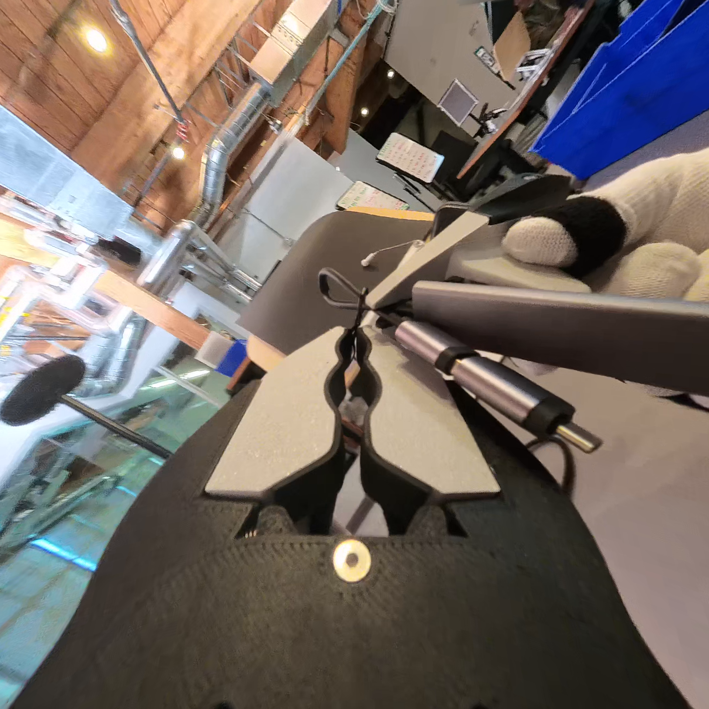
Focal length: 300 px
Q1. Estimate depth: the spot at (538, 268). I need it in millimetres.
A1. It's roughly 117 mm from the lens.

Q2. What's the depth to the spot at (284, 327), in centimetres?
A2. About 49.4 cm.

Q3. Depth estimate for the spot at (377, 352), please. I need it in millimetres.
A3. 107 mm.

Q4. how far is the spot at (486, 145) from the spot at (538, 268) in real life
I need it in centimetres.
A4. ~256.5 cm

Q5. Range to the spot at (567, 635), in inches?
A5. About 1.6 in from the camera.

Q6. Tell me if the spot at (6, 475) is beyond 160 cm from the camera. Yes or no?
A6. yes

